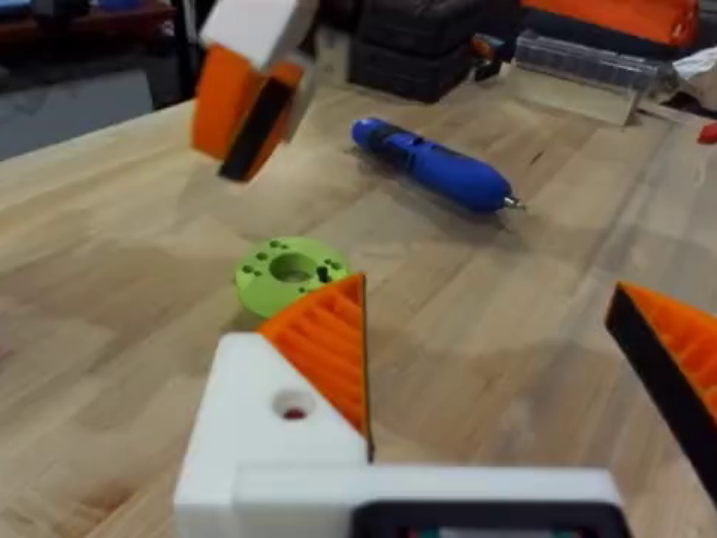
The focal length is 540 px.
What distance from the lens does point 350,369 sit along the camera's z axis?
173 millimetres

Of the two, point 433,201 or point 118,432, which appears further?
point 433,201

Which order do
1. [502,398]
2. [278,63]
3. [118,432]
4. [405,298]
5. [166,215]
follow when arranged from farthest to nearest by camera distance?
[166,215] → [405,298] → [502,398] → [118,432] → [278,63]

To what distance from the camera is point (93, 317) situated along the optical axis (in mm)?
397

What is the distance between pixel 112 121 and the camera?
152.9 cm

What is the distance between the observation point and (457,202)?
0.57 metres

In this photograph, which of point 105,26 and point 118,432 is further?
point 105,26

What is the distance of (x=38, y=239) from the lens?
46.7 cm

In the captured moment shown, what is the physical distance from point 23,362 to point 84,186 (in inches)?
9.30

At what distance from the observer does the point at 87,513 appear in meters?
0.28

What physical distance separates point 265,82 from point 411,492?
246mm

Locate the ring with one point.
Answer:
(290, 272)

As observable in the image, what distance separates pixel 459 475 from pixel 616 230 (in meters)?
0.50

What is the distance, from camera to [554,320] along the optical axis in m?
0.44

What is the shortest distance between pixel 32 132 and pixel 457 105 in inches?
46.19

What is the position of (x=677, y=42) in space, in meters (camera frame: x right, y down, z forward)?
(0.421, -0.299, 0.717)

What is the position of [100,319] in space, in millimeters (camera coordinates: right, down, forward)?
(-188, 36, 398)

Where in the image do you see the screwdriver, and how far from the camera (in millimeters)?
(435, 162), 563 millimeters

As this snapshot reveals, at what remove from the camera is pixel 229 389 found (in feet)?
0.52
